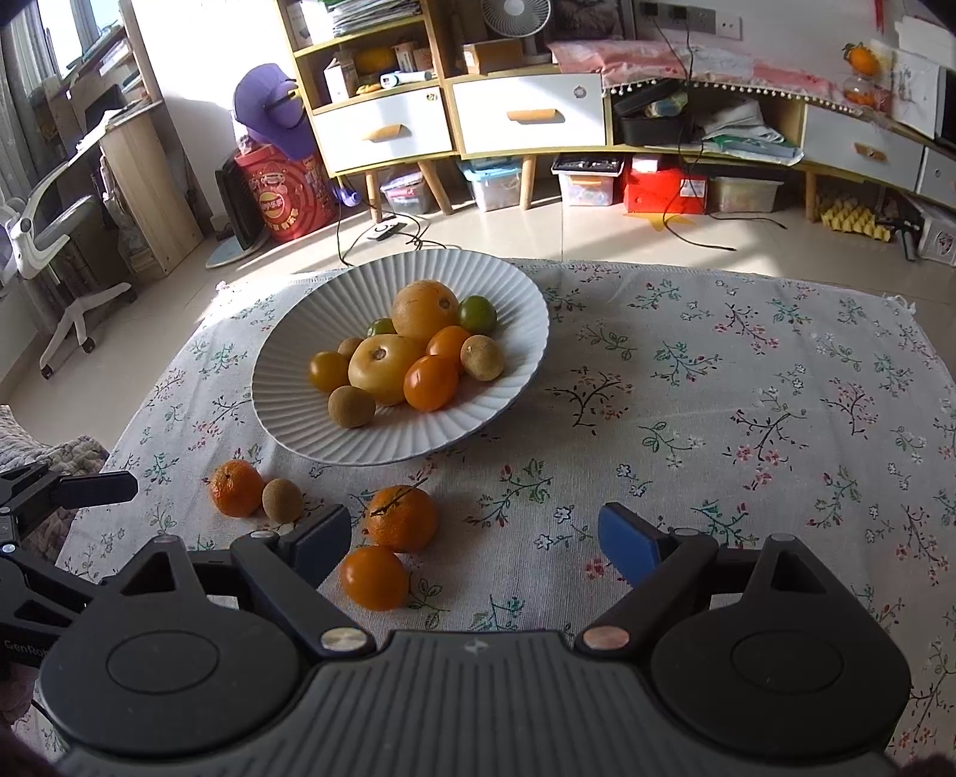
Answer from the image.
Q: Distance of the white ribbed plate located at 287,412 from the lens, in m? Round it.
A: 0.27 meters
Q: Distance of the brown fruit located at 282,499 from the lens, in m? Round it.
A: 0.24 meters
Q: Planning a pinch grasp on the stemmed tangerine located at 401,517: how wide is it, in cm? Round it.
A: 4 centimeters
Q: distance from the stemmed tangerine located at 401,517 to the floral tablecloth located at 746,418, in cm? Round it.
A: 21 centimeters
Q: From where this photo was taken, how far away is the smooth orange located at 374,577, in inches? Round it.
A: 8 inches
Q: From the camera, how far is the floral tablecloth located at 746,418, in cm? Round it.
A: 24 centimeters
